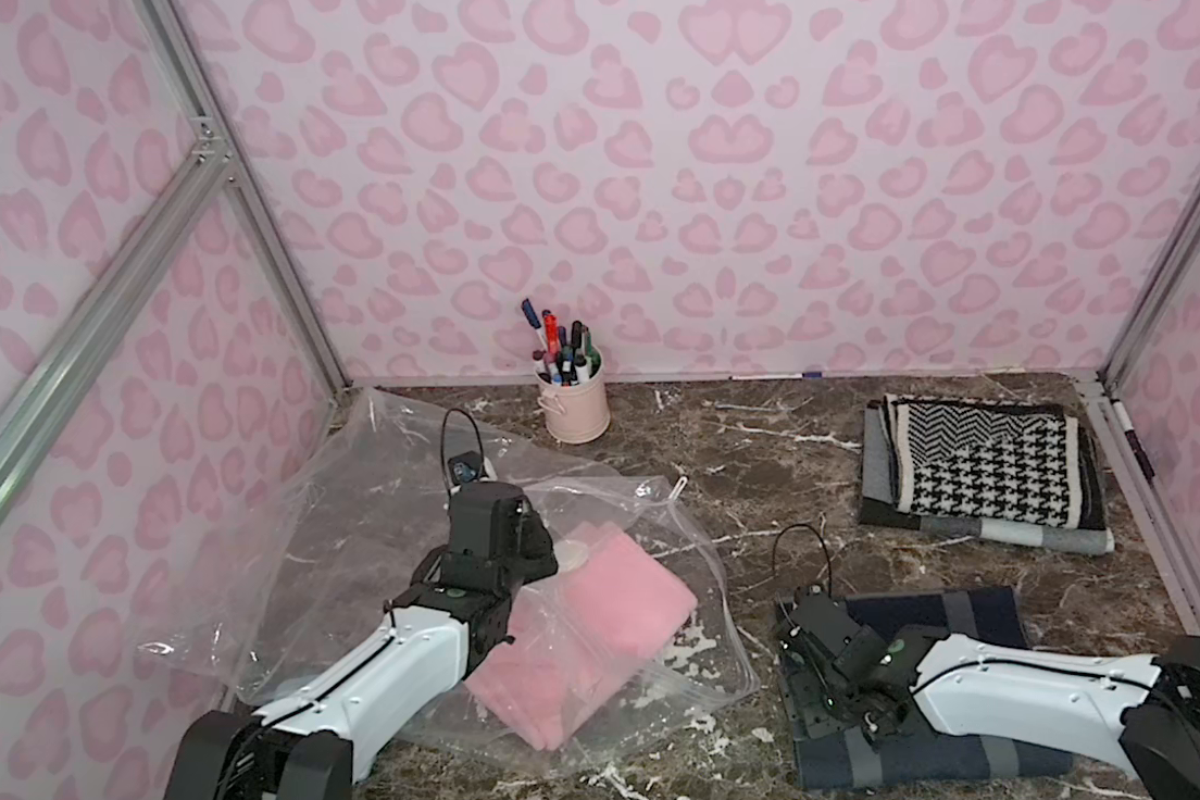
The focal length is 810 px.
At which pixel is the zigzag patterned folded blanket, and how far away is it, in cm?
(913, 424), 108.9 cm
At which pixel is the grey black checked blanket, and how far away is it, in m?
(1092, 535), 1.022 m
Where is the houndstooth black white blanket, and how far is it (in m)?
(955, 457), 1.063 m
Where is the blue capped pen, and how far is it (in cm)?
(527, 310), 108.6 cm
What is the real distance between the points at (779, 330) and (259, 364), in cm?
72.3
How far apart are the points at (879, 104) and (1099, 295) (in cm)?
45.7
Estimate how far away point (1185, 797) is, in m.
0.452
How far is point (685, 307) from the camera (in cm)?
117.9
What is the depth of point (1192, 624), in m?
0.993
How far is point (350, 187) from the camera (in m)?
1.027
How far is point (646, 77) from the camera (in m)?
0.936
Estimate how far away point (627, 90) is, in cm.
94.3
